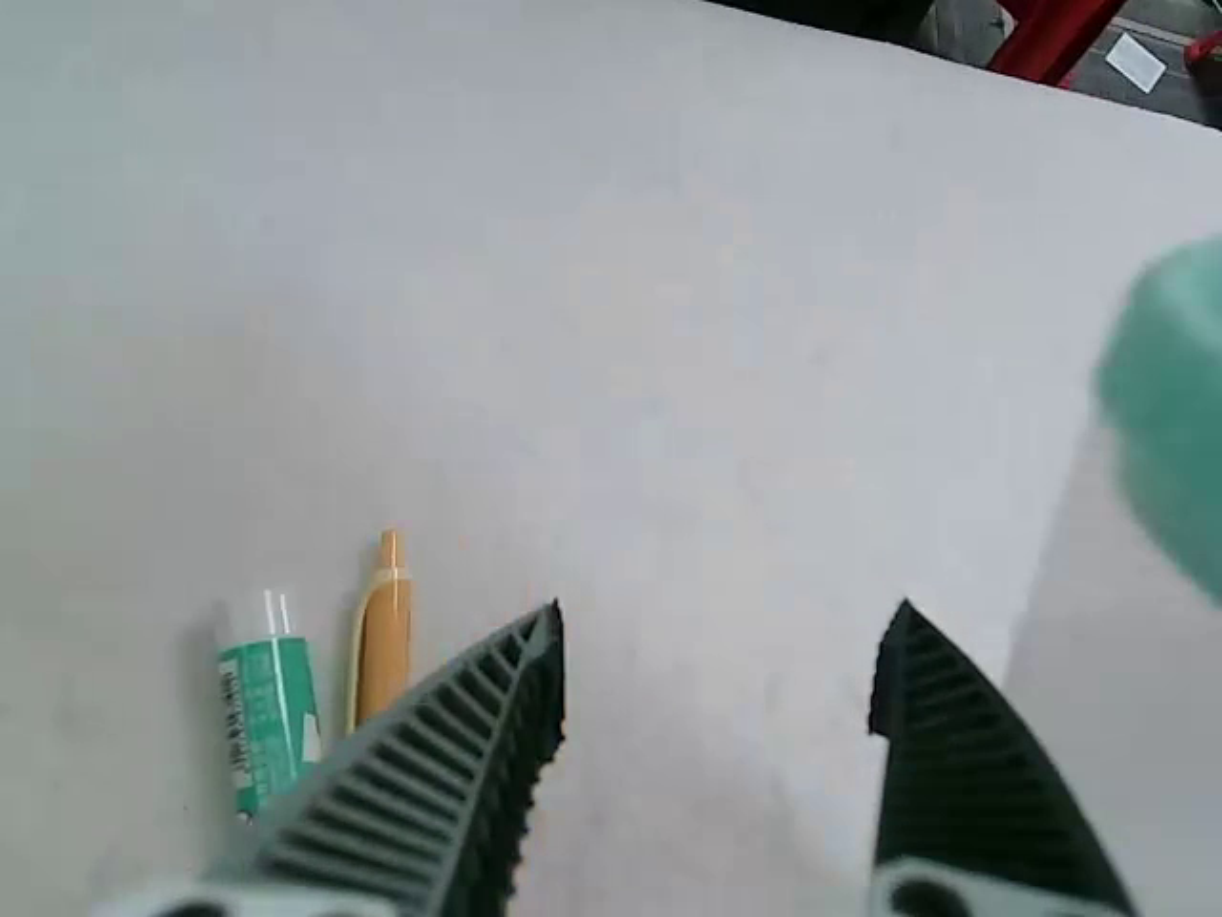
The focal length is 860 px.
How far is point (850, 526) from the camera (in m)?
0.28
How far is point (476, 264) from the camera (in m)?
0.28
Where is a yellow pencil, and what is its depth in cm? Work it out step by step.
Pixel: (382, 640)
Edges: (353, 630), (410, 634)
Apparent size = √((410 − 353)² + (634 − 630)²) = 57 px
Real size ≈ 1.5 cm
Depth = focal length × real size / apparent size = 860 × 1.5 / 57 = 22.6 cm
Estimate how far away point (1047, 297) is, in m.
0.33
